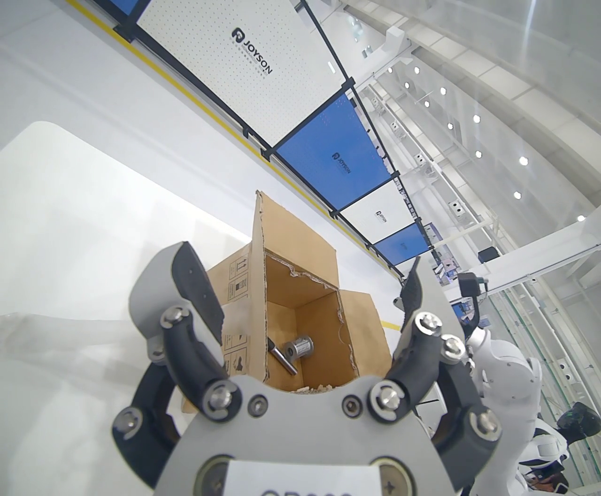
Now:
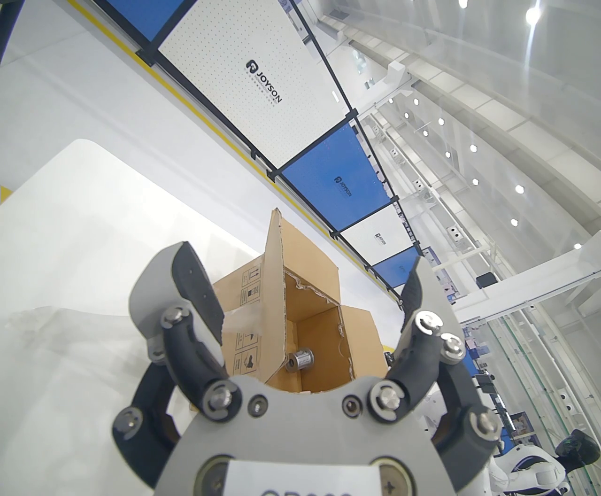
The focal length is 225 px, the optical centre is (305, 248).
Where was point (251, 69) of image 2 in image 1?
[238, 38]
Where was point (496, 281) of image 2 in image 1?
[498, 255]
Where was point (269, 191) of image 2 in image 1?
[265, 172]
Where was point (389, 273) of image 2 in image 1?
[390, 251]
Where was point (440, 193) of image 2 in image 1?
[442, 167]
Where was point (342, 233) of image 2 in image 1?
[341, 212]
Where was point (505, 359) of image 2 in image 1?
[506, 331]
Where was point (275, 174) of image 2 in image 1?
[270, 153]
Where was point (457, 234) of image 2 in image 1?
[459, 208]
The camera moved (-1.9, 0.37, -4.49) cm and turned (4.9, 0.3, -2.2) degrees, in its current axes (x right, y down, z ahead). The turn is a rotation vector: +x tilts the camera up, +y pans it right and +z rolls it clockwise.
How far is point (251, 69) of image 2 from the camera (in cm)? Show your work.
Same point in image 1: (238, 38)
Lens distortion: too large to triangulate
Depth by eye ≈ 185.3 cm
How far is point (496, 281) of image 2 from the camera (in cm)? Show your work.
Same point in image 1: (498, 255)
Lens distortion: too large to triangulate
Depth by eye ≈ 476.7 cm
